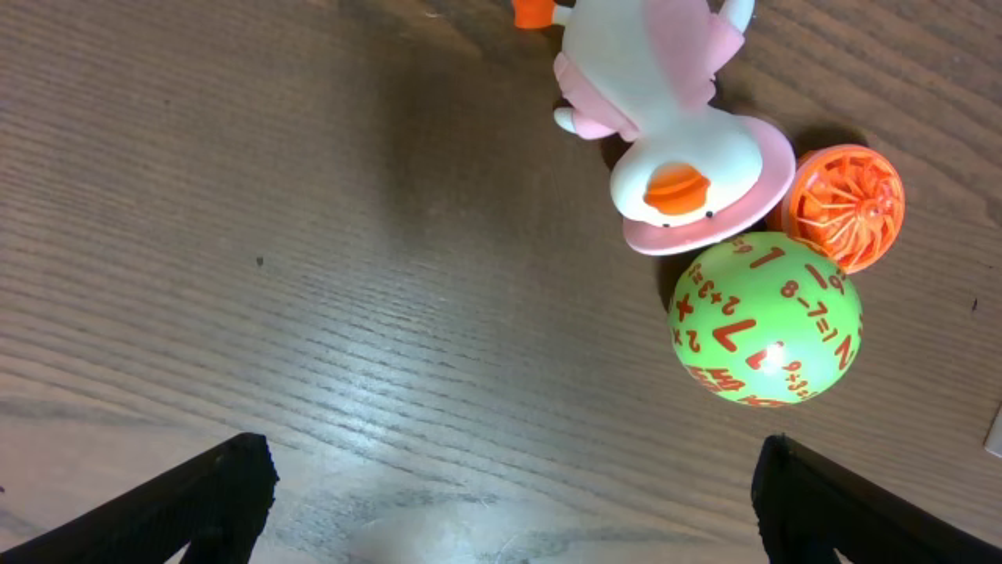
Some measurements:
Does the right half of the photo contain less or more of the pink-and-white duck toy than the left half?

More

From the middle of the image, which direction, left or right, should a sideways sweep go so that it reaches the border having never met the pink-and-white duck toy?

Left

